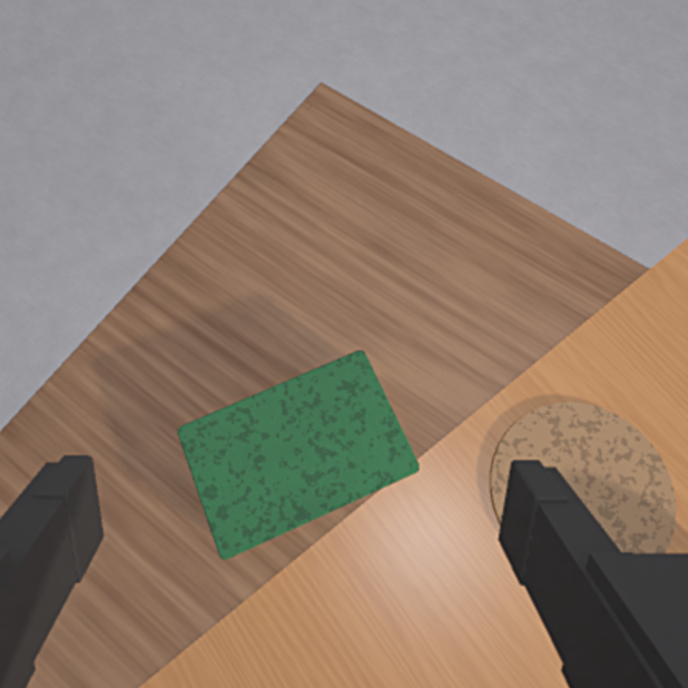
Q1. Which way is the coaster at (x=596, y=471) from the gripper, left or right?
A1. right

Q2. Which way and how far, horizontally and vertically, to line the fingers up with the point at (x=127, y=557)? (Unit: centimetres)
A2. left by 9.3 cm and down by 11.3 cm

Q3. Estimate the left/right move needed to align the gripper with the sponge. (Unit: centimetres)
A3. left by 0.5 cm

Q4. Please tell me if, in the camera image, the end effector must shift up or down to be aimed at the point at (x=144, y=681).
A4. down

